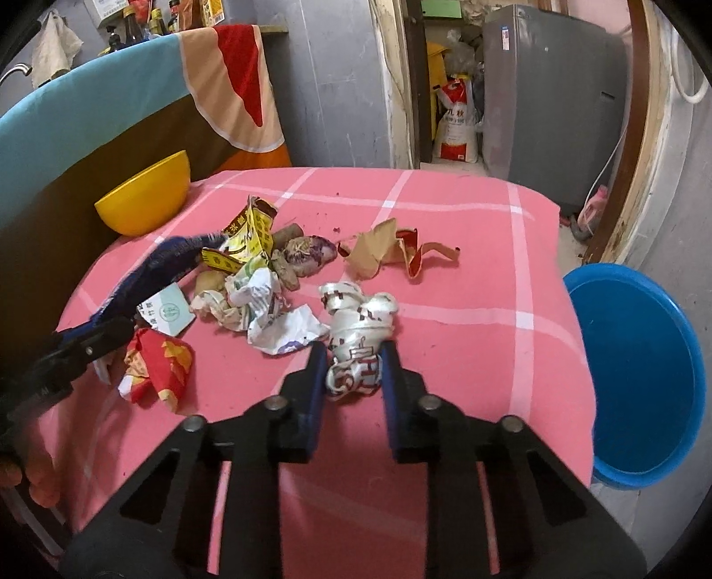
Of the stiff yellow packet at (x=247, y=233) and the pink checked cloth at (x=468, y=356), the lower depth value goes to the pink checked cloth.
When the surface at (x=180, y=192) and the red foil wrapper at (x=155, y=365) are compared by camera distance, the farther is the surface at (x=180, y=192).
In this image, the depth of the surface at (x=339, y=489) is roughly 84 millimeters.
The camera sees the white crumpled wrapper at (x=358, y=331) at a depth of 111 millimeters.
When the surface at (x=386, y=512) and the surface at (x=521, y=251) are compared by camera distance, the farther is the surface at (x=521, y=251).
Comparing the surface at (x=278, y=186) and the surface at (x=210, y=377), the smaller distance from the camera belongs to the surface at (x=210, y=377).
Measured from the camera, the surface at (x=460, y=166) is 1278 millimeters away.
